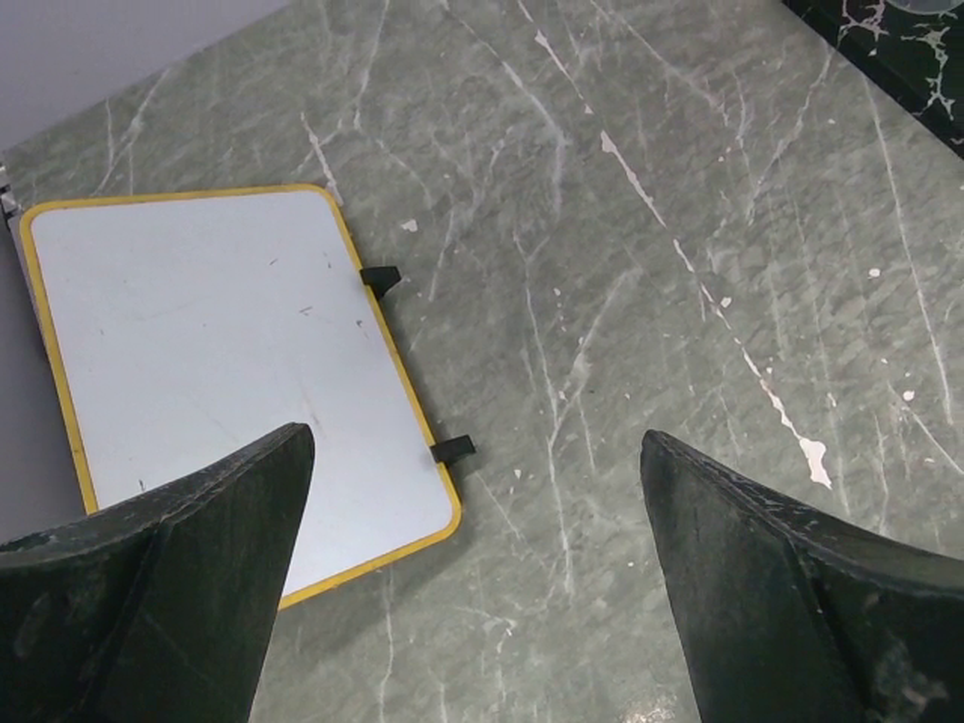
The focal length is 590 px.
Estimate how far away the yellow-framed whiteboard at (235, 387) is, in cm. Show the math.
Real size ≈ 21.0 cm
Edge pixels: (68, 430), (395, 347)
Size in pixels = sqrt((395 - 68)^2 + (430 - 347)^2) = 337 px
Depth = focal length * real size / size in pixels = 590 * 21.0 / 337 = 36.8 cm
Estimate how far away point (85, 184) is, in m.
0.541
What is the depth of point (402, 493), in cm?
39.9
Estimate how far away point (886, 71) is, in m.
0.459
